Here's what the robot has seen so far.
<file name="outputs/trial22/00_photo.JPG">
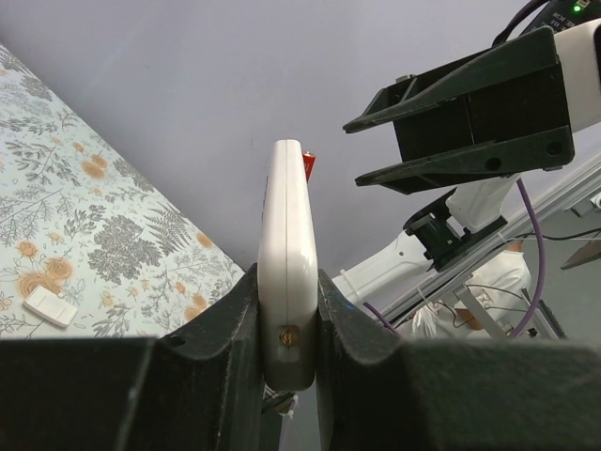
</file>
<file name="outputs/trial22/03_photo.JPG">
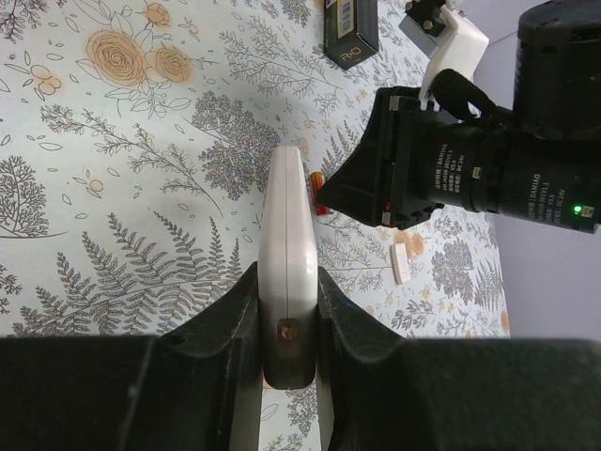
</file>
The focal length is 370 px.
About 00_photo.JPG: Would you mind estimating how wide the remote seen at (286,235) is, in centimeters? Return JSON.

{"answer_cm": 1.6}

